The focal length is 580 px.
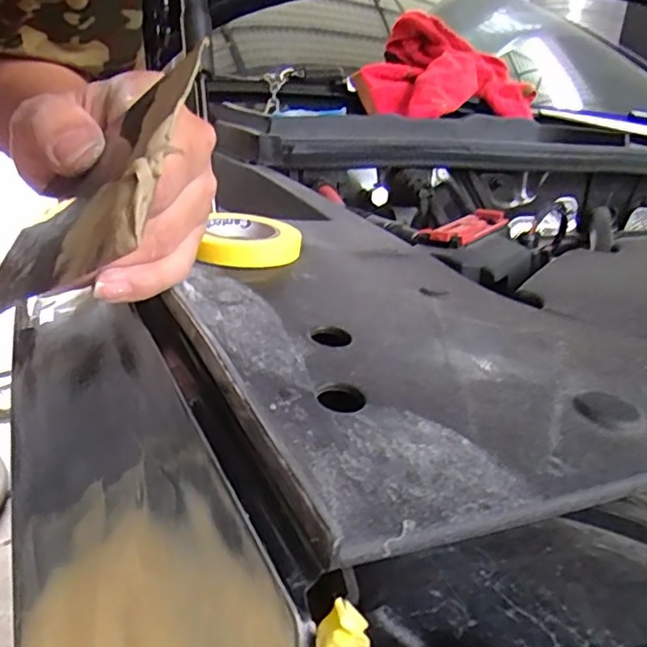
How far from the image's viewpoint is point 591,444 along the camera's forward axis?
18.6 cm

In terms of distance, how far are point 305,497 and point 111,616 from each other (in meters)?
0.085

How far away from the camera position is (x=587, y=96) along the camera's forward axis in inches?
72.15

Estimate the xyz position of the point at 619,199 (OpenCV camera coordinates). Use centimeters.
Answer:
(40.5, -16.9, 79.8)

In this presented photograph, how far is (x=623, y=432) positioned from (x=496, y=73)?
35.41 inches

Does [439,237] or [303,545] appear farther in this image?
[439,237]

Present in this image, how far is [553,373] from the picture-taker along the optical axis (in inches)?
8.74

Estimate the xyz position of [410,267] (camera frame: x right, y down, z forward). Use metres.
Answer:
(0.049, -0.031, 0.328)

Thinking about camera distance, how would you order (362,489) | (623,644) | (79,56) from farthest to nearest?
(79,56) > (362,489) > (623,644)

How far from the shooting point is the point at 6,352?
814 mm

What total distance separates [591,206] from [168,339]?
69.8 centimetres

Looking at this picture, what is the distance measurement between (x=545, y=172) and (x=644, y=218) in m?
0.181

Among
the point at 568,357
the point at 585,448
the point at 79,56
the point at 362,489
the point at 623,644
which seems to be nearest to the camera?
the point at 623,644

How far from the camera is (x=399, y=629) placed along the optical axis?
13.0 centimetres

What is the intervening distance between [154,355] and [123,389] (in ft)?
0.080

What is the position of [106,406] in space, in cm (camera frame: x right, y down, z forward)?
(-8.9, 3.4, 23.8)

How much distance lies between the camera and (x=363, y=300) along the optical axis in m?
0.274

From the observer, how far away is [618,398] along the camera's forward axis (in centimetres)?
20.8

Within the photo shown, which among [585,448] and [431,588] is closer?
[431,588]

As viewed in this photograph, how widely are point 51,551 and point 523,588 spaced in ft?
0.570

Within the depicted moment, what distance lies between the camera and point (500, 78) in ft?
3.110

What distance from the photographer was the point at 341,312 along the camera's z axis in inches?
10.19

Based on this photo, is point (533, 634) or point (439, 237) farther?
point (439, 237)
